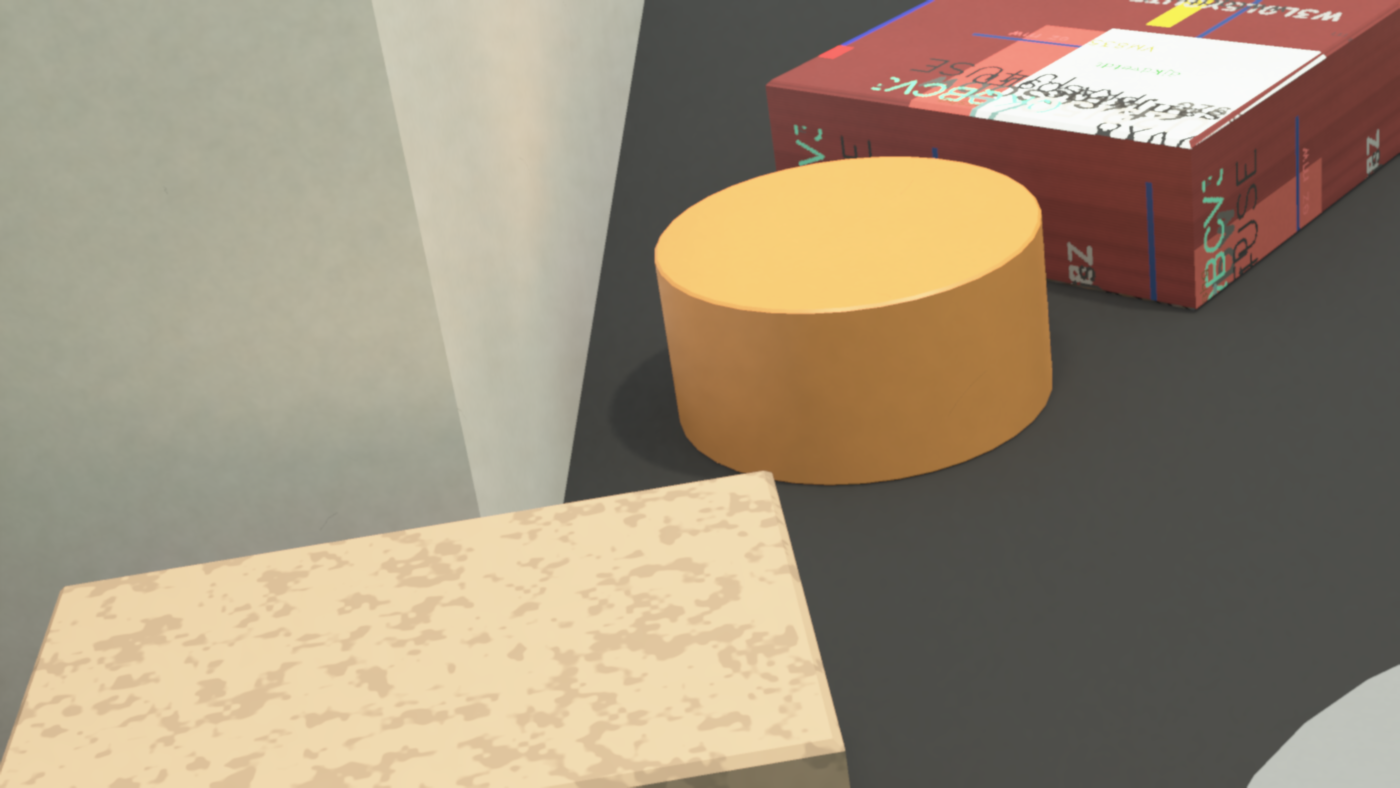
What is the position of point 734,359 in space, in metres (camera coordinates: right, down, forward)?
(0.005, -0.005, 0.276)

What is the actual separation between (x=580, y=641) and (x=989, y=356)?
0.107 m

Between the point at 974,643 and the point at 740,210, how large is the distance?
0.085 metres

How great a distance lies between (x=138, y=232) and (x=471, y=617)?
0.055m

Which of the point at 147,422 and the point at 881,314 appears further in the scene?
the point at 881,314

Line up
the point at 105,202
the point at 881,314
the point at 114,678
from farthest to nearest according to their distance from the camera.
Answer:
the point at 881,314, the point at 105,202, the point at 114,678

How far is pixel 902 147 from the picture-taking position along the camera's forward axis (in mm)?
334

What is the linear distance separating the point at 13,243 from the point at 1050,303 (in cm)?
16.3

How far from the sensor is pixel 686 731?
17.0 cm

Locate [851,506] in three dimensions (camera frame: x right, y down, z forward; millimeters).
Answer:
(20, 15, 273)

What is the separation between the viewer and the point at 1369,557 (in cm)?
24.6

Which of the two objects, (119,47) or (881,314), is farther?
(881,314)

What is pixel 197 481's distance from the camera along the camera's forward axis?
22.4 centimetres

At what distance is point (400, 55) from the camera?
211 mm

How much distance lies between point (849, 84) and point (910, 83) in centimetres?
1.0

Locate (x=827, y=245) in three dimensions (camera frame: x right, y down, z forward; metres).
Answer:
(0.017, -0.020, 0.285)

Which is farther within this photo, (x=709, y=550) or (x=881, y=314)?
(x=881, y=314)

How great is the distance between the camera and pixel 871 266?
0.908ft

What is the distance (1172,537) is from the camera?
10.08 inches

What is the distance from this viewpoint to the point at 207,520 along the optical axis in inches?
8.91

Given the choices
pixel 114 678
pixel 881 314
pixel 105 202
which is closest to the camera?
pixel 114 678

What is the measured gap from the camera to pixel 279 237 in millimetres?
211

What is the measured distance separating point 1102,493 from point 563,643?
0.105m
